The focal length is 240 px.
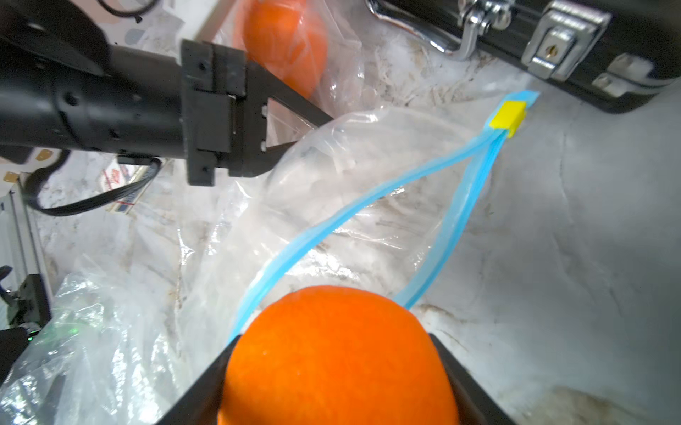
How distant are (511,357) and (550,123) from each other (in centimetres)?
13.8

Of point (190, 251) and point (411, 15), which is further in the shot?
point (190, 251)

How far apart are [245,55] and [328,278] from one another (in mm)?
148

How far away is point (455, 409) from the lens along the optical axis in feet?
0.209

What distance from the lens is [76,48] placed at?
0.340 ft

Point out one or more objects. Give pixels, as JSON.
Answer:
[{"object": "yellow slider", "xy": [509, 114]}, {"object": "bag", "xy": [367, 165]}, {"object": "zip strip", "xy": [367, 195]}]

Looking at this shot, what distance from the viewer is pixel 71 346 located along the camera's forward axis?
28.7 centimetres

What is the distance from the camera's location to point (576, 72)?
0.132 metres

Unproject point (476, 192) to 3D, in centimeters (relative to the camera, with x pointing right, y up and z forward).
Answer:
(9.5, 1.2, 16.0)

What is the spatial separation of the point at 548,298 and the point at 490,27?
0.512ft

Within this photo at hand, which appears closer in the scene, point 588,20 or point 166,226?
point 588,20

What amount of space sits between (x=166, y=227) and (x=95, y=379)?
0.177m

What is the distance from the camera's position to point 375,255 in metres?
0.179

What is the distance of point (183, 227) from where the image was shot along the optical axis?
0.258 meters

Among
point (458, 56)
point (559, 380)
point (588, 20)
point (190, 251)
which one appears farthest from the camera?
point (190, 251)

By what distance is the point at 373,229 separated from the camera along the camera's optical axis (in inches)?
7.20

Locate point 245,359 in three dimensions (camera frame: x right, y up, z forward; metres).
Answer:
(-0.025, -0.039, 0.067)

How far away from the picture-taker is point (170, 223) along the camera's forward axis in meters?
0.267
